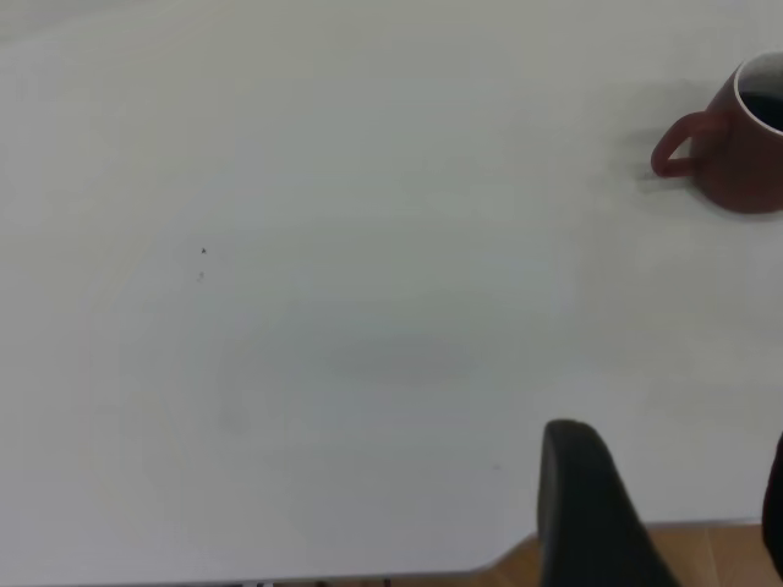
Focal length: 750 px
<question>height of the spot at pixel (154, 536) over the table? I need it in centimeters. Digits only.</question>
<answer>0.0</answer>
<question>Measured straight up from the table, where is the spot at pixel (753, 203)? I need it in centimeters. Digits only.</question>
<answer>1.7</answer>
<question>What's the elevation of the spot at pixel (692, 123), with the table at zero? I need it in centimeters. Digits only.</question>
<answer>7.1</answer>
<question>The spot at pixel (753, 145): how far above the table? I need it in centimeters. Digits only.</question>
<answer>7.4</answer>
